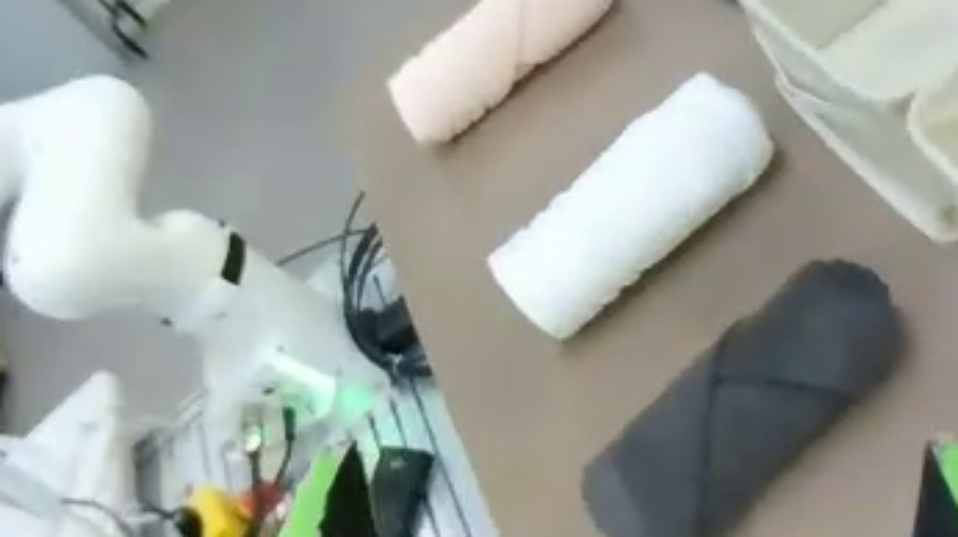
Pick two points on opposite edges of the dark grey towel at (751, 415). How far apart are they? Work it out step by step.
Actual size ≈ 7.8 cm
Opposite edges: (697, 361), (793, 457)
Size in pixels = √((793 − 697)² + (457 − 361)²) = 136 px
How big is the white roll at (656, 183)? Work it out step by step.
Actual size ≈ 21.0 cm
Opposite edges: (513, 303), (751, 104)
Size in pixels = √((751 − 513)² + (303 − 104)²) = 310 px
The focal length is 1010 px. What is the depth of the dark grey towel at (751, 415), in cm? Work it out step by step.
Distance = focal length × actual size ÷ size in pixels = 1010 × 7.8 ÷ 136 = 57.9 cm
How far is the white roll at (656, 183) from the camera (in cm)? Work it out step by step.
Distance = focal length × actual size ÷ size in pixels = 1010 × 21.0 ÷ 310 = 68.4 cm
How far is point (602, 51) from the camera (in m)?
0.894
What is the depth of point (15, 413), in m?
3.025
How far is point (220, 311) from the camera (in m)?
0.931
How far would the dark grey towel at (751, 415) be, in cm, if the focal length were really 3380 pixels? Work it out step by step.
Distance = focal length × actual size ÷ size in pixels = 3380 × 7.8 ÷ 136 = 193.9 cm
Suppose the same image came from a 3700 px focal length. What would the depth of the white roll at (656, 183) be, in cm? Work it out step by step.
Distance = focal length × actual size ÷ size in pixels = 3700 × 21.0 ÷ 310 = 250.6 cm
